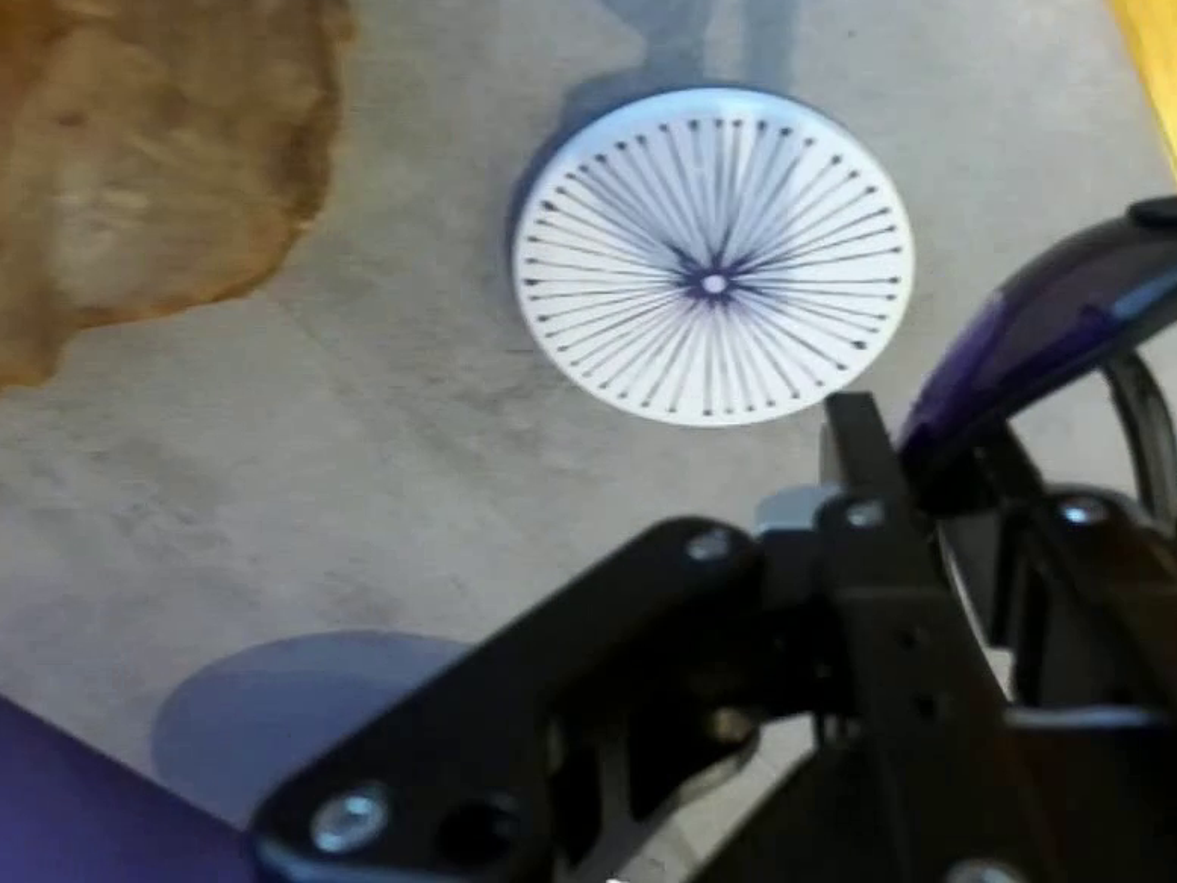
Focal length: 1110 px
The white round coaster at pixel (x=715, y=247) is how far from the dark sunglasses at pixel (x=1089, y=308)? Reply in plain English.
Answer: That's roughly 0.158 metres.
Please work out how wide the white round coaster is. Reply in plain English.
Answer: That'd be about 0.103 metres.
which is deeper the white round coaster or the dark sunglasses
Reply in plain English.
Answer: My answer is the white round coaster.
